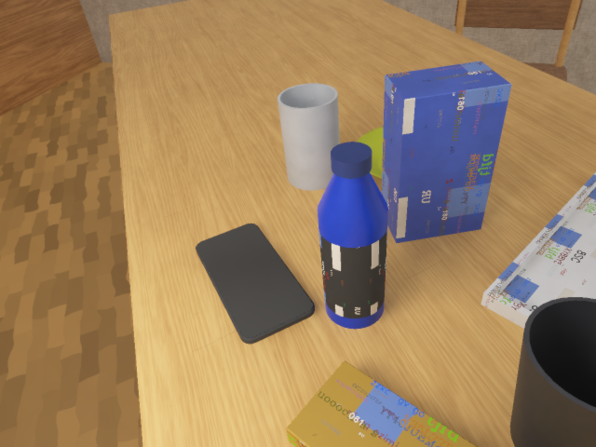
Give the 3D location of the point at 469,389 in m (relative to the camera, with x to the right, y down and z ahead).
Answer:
(0.136, 0.132, 0.360)

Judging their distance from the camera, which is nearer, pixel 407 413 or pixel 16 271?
pixel 407 413

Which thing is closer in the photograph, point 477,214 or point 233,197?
point 477,214

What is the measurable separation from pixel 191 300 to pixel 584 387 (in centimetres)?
34.2

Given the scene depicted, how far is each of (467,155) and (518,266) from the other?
117mm

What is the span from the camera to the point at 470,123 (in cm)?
41.5

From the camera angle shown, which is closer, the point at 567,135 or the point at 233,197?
the point at 233,197

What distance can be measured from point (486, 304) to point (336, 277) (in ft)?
0.490

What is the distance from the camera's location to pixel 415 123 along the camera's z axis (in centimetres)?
40.7

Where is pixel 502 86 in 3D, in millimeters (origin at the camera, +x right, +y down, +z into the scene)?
(178, -120, 396)

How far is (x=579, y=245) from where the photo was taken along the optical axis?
1.526ft

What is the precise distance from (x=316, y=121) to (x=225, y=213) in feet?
0.522

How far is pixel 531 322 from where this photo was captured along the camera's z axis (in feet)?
0.910

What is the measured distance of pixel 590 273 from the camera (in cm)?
43.5

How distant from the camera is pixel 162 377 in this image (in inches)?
15.52

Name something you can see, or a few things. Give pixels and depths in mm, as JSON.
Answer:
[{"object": "mug", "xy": [309, 133], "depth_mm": 537}, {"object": "bottle", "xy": [353, 238], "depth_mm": 345}, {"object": "box", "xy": [440, 147], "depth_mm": 427}, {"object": "phone", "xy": [253, 283], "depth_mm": 459}]

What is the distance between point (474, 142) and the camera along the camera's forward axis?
16.87 inches

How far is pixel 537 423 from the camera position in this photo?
0.907 feet
